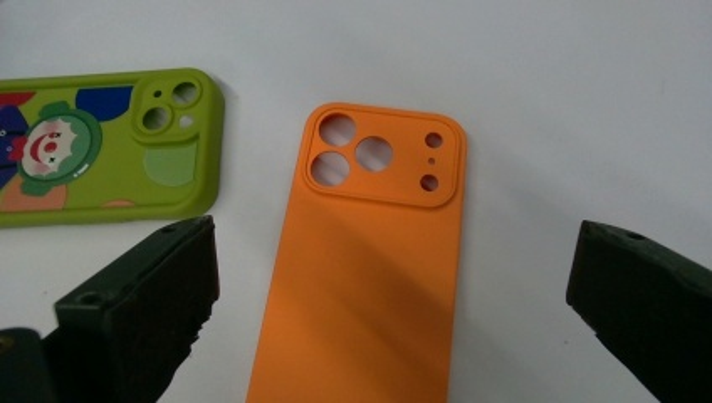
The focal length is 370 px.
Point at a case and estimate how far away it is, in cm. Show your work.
Location: (370, 277)
Opposite edges: (277, 251), (458, 267)
Size in the image = sqrt((458 - 277)**2 + (267 - 251)**2) = 182 px
Physical size ~ 7.5 cm
Distance from the camera = focal length * physical size / size in the image = 370 * 7.5 / 182 = 15.2 cm
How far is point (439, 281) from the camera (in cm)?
14.6
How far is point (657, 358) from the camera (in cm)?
6.7
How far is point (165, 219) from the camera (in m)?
0.167
